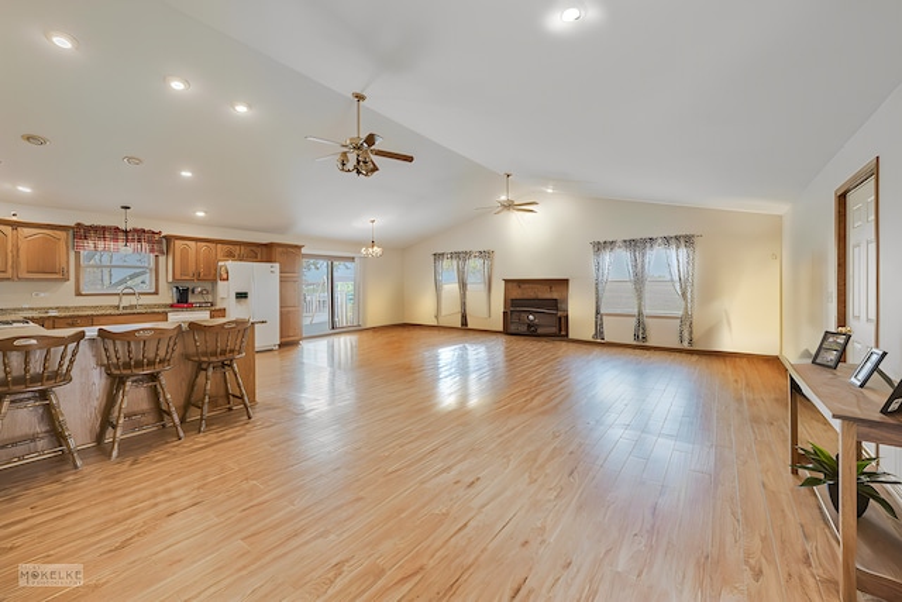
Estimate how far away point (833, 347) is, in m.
2.131
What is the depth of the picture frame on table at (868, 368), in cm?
169.2
